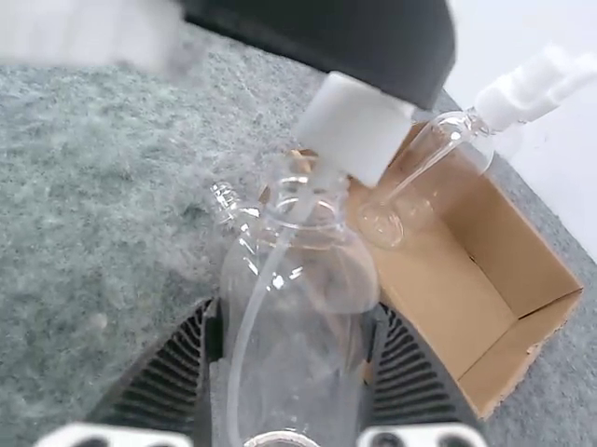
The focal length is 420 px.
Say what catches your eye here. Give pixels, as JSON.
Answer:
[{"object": "clear bottle", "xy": [294, 308]}]

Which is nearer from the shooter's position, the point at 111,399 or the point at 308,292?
the point at 111,399

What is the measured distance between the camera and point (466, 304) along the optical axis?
0.284 metres

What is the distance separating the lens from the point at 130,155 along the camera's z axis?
0.800ft

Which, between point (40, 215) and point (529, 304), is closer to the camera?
point (40, 215)

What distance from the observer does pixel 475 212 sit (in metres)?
0.304

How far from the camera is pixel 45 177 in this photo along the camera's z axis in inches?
8.59

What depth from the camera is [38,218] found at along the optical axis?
0.206 metres

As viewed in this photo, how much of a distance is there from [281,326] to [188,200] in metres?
0.138

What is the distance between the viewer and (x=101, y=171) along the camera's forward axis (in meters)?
0.233

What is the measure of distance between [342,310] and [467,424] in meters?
0.046

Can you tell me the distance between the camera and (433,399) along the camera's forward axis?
8.7 centimetres

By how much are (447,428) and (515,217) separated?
0.804 ft

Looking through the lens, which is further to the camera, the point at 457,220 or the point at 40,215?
the point at 457,220

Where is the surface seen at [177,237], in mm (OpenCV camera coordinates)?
(-62, 8, 223)

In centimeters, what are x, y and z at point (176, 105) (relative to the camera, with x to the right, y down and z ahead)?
(-7.7, -7.7, 27.7)

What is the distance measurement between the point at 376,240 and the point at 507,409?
0.126 m

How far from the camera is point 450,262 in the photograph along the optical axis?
300 millimetres
